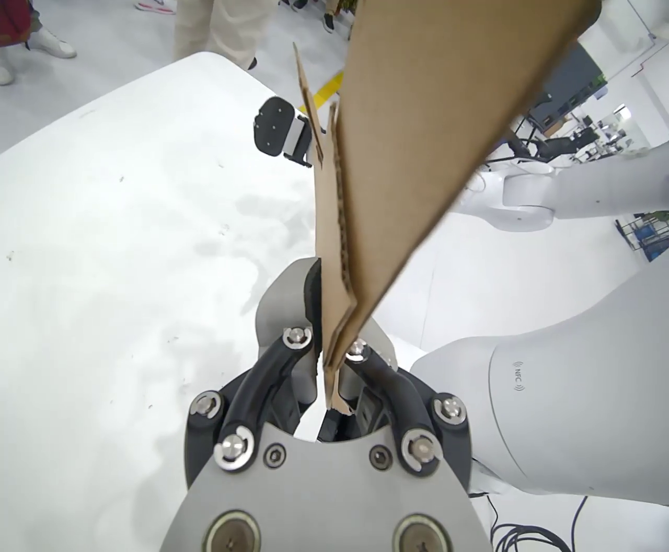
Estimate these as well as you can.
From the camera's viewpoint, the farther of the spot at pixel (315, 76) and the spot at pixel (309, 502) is the spot at pixel (315, 76).
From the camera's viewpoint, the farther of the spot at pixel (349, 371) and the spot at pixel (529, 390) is the spot at pixel (529, 390).
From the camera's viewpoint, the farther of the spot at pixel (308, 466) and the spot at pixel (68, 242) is the spot at pixel (68, 242).
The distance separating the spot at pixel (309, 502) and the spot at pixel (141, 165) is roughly 20.1 inches.
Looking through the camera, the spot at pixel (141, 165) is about 15.4 inches away.
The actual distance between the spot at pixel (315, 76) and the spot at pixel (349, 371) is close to 103.1 inches.
